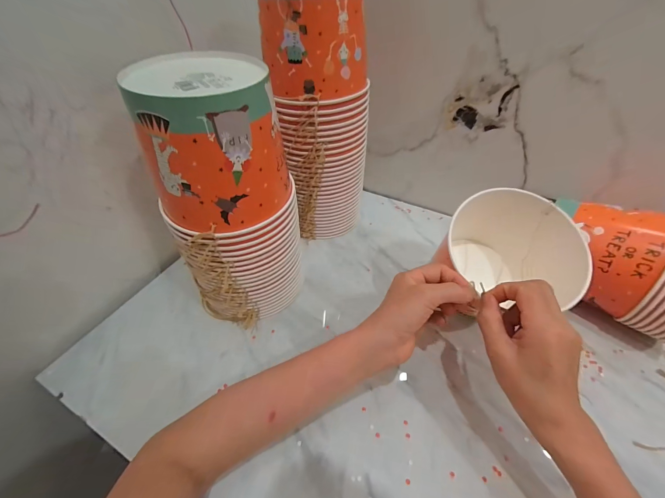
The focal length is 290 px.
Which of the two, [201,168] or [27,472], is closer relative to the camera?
[201,168]

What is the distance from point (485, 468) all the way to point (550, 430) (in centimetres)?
12.2

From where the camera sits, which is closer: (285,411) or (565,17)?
(285,411)

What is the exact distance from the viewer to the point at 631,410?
1.164ft

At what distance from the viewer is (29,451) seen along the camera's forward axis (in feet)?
1.434

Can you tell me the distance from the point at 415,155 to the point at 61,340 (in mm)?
667

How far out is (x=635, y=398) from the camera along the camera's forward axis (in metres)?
0.364

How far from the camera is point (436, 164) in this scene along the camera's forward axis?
56.3 cm

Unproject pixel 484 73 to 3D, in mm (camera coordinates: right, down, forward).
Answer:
(232, -269, 436)

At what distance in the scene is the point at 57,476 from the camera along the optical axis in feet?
1.588

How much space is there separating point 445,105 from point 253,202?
15.33 inches

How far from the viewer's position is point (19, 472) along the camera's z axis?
43.2 centimetres

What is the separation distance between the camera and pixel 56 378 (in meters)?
0.372

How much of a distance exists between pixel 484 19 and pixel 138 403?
26.92 inches

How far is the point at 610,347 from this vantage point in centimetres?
40.8

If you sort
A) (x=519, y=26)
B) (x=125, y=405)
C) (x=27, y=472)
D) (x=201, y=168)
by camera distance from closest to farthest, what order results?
(x=201, y=168)
(x=125, y=405)
(x=519, y=26)
(x=27, y=472)

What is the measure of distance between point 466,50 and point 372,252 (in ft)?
1.148

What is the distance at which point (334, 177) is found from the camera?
48.6 centimetres

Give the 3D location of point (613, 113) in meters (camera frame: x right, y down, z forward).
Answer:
(0.395, -0.191, 0.402)

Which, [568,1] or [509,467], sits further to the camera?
[568,1]

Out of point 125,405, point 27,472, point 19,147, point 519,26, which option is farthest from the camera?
point 27,472

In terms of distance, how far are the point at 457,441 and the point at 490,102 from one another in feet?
1.593

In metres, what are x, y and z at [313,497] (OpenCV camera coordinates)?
(-0.019, 0.258, 0.296)
